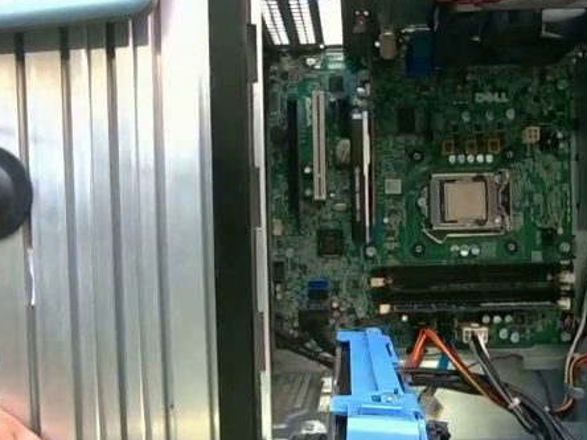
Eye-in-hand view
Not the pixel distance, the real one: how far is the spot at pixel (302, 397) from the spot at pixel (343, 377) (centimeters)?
16
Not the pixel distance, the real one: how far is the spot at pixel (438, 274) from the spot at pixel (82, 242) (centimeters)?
30
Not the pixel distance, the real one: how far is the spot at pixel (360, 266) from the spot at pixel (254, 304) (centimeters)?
16
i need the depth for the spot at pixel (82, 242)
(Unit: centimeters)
47
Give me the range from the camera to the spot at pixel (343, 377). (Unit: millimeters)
203
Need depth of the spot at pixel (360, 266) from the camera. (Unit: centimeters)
42
